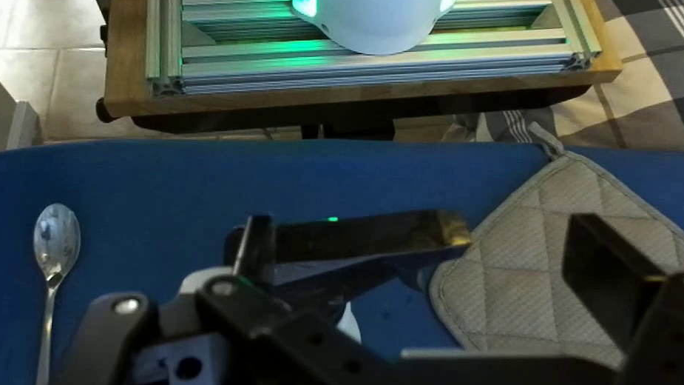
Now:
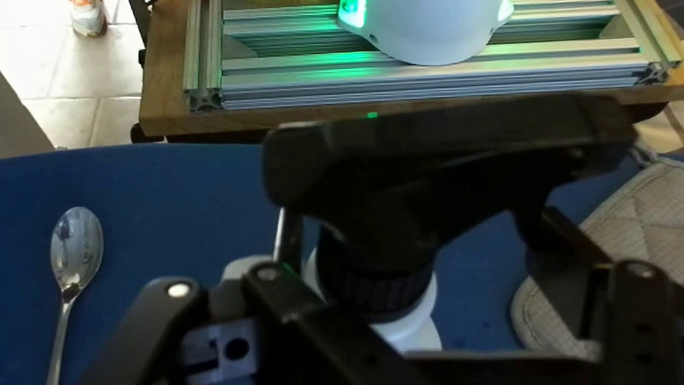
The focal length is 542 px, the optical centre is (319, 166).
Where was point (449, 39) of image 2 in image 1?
[393, 32]
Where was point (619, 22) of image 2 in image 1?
[550, 12]
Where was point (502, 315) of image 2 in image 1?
[423, 292]
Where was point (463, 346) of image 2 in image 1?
[388, 318]
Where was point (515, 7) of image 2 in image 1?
out of view
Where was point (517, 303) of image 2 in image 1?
[435, 282]
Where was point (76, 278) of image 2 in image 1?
[58, 268]
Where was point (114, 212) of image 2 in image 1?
[88, 206]
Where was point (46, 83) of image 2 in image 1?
[2, 33]
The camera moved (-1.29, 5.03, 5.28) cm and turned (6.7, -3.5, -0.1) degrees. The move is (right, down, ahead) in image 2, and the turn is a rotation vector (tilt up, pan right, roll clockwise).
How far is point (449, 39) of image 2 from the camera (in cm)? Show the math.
In image 1: (393, 32)
Lens distortion: small
Without the rotation = (393, 32) rotated by (-6.7, 3.5, 0.1) degrees = (425, 97)
Disparity in y = 97 - 39 = 58 px
Pixels from centre = 97 - 166 = -69 px
Depth = (focal length * move down - pixels from centre * move ahead) / disparity = (542 * 5.03 - (-69) * 5.28) / 58 = (2726.26 - (-364.32)) / 58 = 3090.58 / 58 = 53.3 cm
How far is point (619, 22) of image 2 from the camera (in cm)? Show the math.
In image 1: (550, 12)
Lens distortion: small
Without the rotation = (550, 12) rotated by (-6.7, 3.5, 0.1) degrees = (584, 76)
Disparity in y = 76 - 22 = 54 px
Pixels from centre = 76 - 166 = -90 px
Depth = (focal length * move down - pixels from centre * move ahead) / disparity = (542 * 5.03 - (-90) * 5.28) / 54 = (2726.26 - (-475.2)) / 54 = 3201.46 / 54 = 59.3 cm
